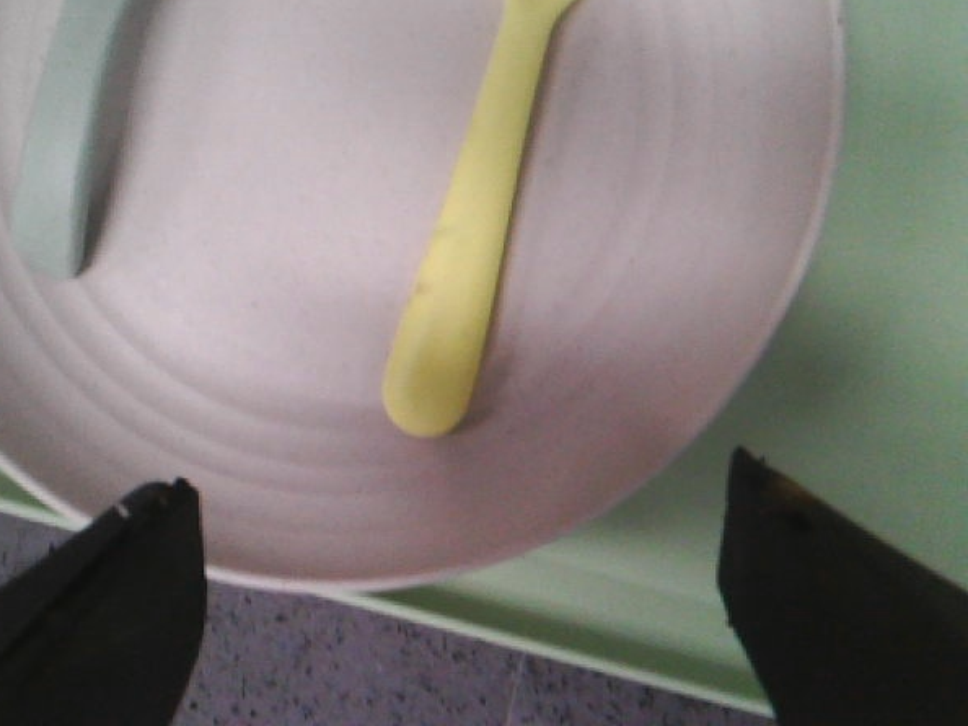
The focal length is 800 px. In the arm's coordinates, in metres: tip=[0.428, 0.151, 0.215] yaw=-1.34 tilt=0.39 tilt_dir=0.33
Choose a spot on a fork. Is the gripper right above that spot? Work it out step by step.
Fork: at (479, 221)
Where the gripper would land: (472, 455)
Offset right in the picture ≈ 0.003 m
Offset up in the picture ≈ 0.058 m
Picture right, in the arm's axes = (cos(yaw), sin(yaw)) = (cos(-1.34), sin(-1.34)) = (0.229, -0.973)
Picture up, in the arm's axes = (-sin(yaw), cos(yaw)) = (0.973, 0.229)
Move = offset right × picture right + offset up × picture up = 0.003 × (0.229, -0.973) + 0.058 × (0.973, 0.229) = (0.057, 0.010) m
Goal = tip + move = (0.428, 0.151) + (0.057, 0.010) = (0.485, 0.161) m
Distance to move = √(0.057² + 0.010²) = 0.058 m
Lined up (within 0.02 m)? 0.058 ≥ 0.02, so no
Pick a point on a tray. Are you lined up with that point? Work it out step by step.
Tray: at (887, 270)
Where the gripper would land: (472, 455)
Offset right in the picture ≈ 0.107 m
Offset up in the picture ≈ 0.044 m
Picture right, in the arm's axes = (cos(yaw), sin(yaw)) = (cos(-1.34), sin(-1.34)) = (0.229, -0.973)
Picture up, in the arm's axes = (-sin(yaw), cos(yaw)) = (0.973, 0.229)
Move = offset right × picture right + offset up × picture up = 0.107 × (0.229, -0.973) + 0.044 × (0.973, 0.229) = (0.067, -0.094) m
Goal = tip + move = (0.428, 0.151) + (0.067, -0.094) = (0.495, 0.057) m
Distance to move = √(0.067² + (-0.094)²) = 0.115 m
Lined up (within 0.02 m)? 0.115 ≥ 0.02, so no
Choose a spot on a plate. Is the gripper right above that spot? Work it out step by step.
Plate: at (251, 270)
Where the gripper would land: (472, 455)
Offset right in the picture ≈ -0.056 m
Offset up in the picture ≈ 0.048 m
Picture right, in the arm's axes = (cos(yaw), sin(yaw)) = (cos(-1.34), sin(-1.34)) = (0.229, -0.973)
Picture up, in the arm's axes = (-sin(yaw), cos(yaw)) = (0.973, 0.229)
Move = offset right × picture right + offset up × picture up = -0.056 × (0.229, -0.973) + 0.048 × (0.973, 0.229) = (0.034, 0.065) m
Goal = tip + move = (0.428, 0.151) + (0.034, 0.065) = (0.462, 0.216) m
Distance to move = √(0.034² + 0.065²) = 0.073 m
Lined up (within 0.02 m)? 0.073 ≥ 0.02, so no
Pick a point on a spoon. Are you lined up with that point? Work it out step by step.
Spoon: at (72, 123)
Where the gripper would land: (472, 455)
Offset right in the picture ≈ -0.095 m
Offset up in the picture ≈ 0.083 m
Picture right, in the arm's axes = (cos(yaw), sin(yaw)) = (cos(-1.34), sin(-1.34)) = (0.229, -0.973)
Picture up, in the arm's axes = (-sin(yaw), cos(yaw)) = (0.973, 0.229)
Move = offset right × picture right + offset up × picture up = -0.095 × (0.229, -0.973) + 0.083 × (0.973, 0.229) = (0.059, 0.111) m
Goal = tip + move = (0.428, 0.151) + (0.059, 0.111) = (0.487, 0.262) m
Distance to move = √(0.059² + 0.111²) = 0.126 m
Lined up (within 0.02 m)? 0.126 ≥ 0.02, so no
